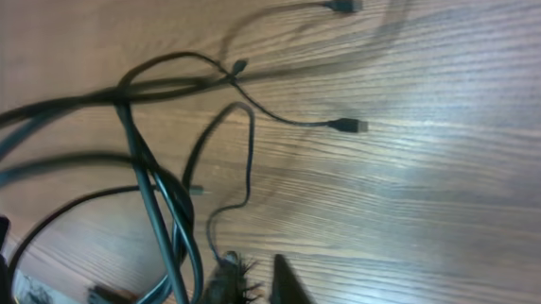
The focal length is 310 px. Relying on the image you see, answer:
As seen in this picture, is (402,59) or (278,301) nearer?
(278,301)

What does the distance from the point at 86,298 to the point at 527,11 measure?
0.860m

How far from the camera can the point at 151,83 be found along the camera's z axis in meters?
0.533

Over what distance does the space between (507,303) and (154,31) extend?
609 mm

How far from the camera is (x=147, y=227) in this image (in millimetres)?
552

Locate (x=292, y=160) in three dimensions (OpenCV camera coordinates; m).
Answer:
(0.030, 0.011, 0.415)

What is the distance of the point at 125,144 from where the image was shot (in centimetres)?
57.0

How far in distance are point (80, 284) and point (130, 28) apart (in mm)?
554

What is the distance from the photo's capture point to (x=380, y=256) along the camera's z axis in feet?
1.204

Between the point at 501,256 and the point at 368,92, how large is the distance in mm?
219

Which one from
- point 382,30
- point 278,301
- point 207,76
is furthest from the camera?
point 207,76

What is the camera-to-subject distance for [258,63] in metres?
0.435

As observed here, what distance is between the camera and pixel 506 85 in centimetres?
30.8

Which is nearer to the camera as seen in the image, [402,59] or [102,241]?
[402,59]

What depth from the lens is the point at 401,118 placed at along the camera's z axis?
1.157 feet

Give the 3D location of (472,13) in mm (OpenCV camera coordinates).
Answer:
(207, -142, 319)

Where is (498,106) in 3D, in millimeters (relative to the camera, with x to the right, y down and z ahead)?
(229, -46, 312)

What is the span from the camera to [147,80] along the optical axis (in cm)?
53.9

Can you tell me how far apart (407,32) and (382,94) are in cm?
7.2

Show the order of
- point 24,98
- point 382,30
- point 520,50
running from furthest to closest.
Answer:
1. point 24,98
2. point 382,30
3. point 520,50

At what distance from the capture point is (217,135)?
1.549 feet

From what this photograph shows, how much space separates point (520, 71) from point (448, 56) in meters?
0.064
